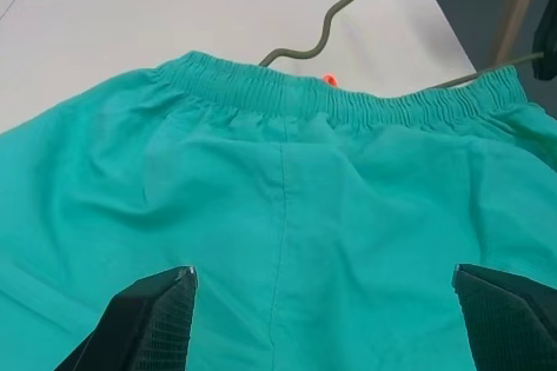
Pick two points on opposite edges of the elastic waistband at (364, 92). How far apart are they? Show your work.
True span ≈ 21.5 cm
Opposite edges: (169, 83), (525, 100)
Span in the image = √((525 - 169)² + (100 - 83)²) = 356 px
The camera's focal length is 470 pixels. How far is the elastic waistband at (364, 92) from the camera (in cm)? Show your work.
Distance from the camera = focal length · true span / span in the image = 470 · 21.5 / 356 = 28.4 cm
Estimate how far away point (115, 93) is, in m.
0.277
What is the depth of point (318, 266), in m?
0.200
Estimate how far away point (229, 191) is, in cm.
22.6
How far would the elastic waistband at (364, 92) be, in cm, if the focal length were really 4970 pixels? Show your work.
Distance from the camera = focal length · true span / span in the image = 4970 · 21.5 / 356 = 300.2 cm
